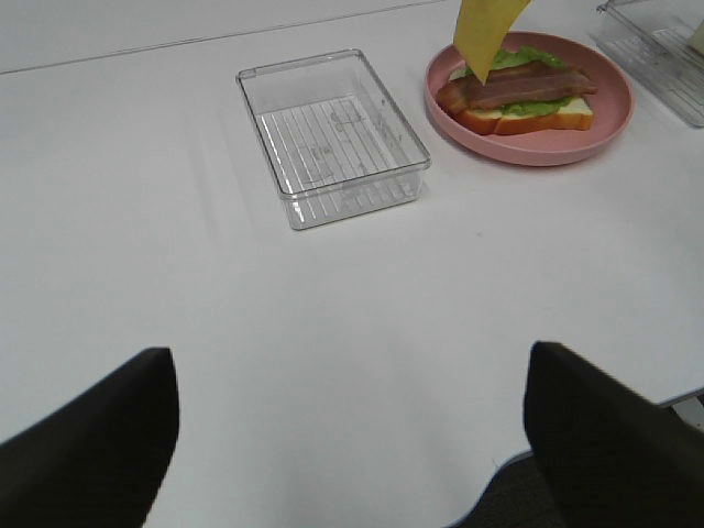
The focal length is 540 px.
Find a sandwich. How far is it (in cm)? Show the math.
Position in the image: (534, 92)
Edge pixels: (435, 96), (595, 85)
Apparent span = sqrt((595 - 435)^2 + (96 - 85)^2) = 160 px
Real span: about 16.3 cm
Depth = focal length * real span / apparent span = 540 * 16.3 / 160 = 55.0 cm
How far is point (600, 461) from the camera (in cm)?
9.1
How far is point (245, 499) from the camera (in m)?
0.33
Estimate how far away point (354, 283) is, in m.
0.44
